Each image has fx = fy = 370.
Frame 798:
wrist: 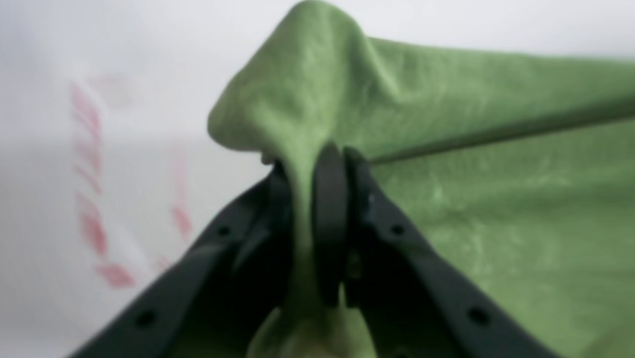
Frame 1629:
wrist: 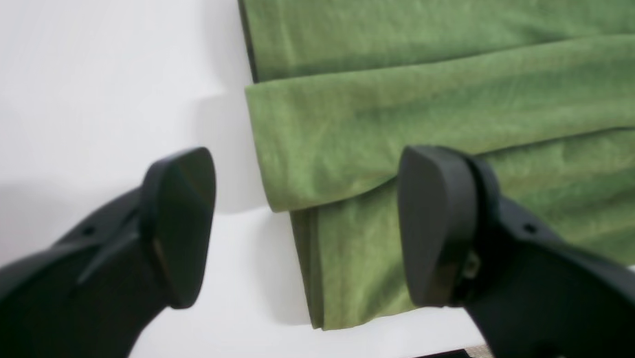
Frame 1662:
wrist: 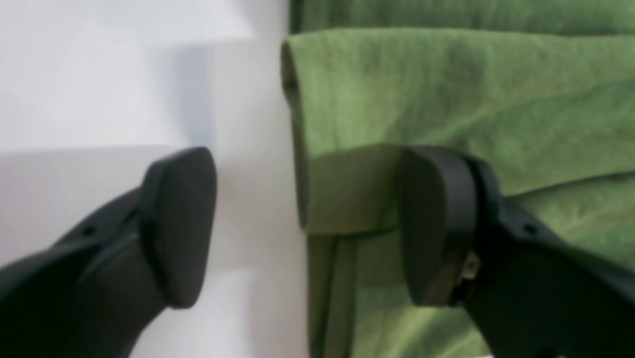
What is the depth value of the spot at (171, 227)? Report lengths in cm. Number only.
8.3

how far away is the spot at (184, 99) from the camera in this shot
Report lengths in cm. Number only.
11.9

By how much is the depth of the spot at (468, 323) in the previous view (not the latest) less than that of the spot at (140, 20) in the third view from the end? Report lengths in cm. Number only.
14.6

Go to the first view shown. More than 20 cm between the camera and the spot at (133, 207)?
yes

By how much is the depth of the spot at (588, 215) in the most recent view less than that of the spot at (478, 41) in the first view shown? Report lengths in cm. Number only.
16.3

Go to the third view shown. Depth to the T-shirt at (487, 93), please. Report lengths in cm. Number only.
11.0

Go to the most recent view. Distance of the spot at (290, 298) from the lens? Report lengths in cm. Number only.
13.6

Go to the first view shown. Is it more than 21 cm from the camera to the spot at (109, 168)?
yes

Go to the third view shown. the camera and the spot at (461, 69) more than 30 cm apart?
no

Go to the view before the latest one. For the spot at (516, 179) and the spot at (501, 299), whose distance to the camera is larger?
spot at (516, 179)

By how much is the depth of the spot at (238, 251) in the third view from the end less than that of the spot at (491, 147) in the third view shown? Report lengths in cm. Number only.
3.3

